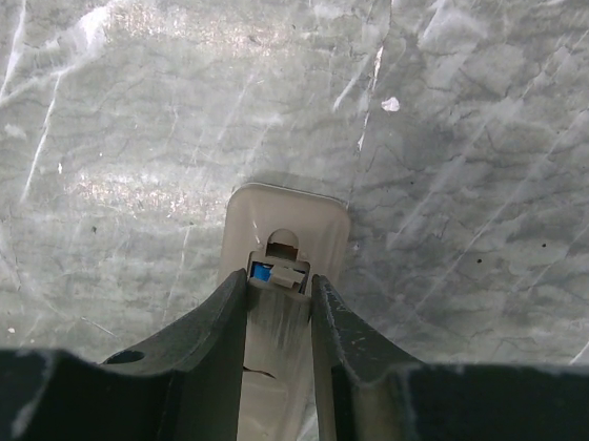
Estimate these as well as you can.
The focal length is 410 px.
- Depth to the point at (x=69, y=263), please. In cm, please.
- approx. 19.1 cm
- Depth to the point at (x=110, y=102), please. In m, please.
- approx. 0.171 m
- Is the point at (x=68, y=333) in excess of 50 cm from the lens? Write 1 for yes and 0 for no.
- 0
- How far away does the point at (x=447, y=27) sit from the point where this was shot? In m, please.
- approx. 0.156 m
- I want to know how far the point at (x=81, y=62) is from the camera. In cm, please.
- approx. 16.8 cm
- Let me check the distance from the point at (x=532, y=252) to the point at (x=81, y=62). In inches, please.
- approx. 8.1 in
